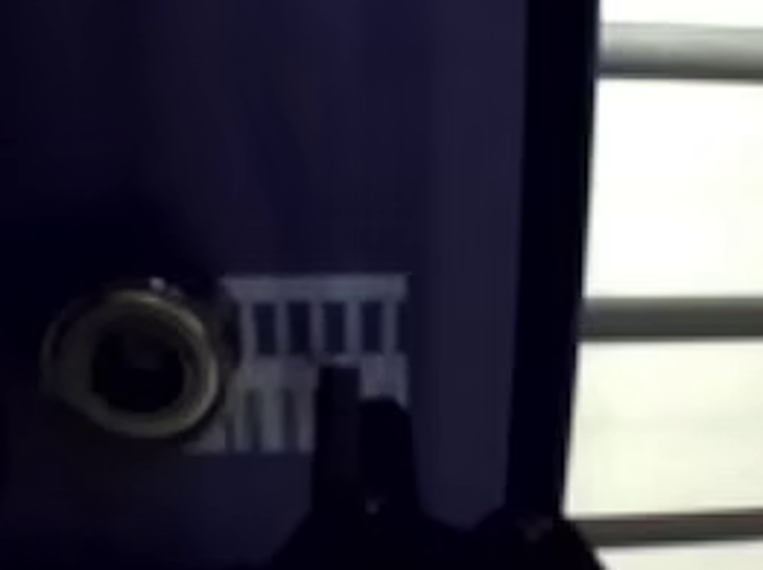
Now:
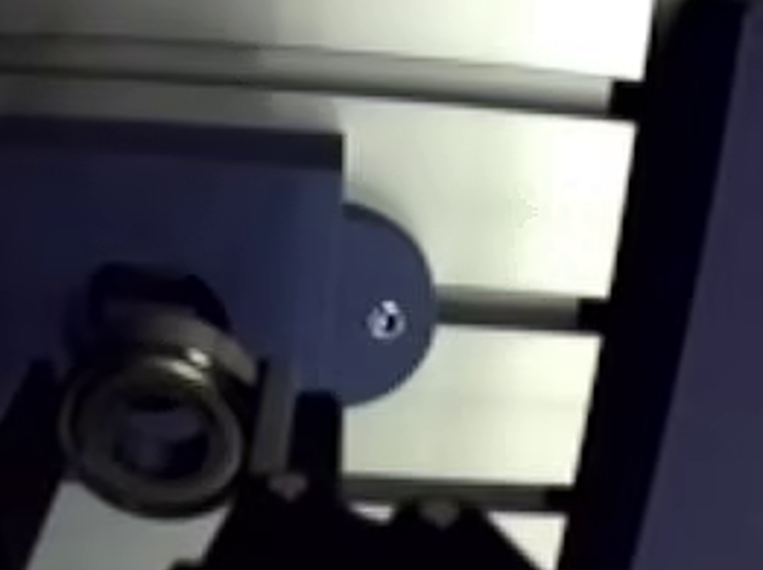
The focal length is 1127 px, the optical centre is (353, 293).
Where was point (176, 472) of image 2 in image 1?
moved
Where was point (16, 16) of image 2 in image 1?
out of view
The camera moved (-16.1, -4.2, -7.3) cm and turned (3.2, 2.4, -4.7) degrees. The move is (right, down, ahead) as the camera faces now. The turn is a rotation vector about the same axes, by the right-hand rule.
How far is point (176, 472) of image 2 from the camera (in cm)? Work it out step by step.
Same point in image 1: it moved, so can't triangulate
Depth by eye ≈ 18.0 cm
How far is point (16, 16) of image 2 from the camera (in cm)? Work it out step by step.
Same point in image 1: out of view, so can't triangulate
Depth by eye ≈ 21.9 cm
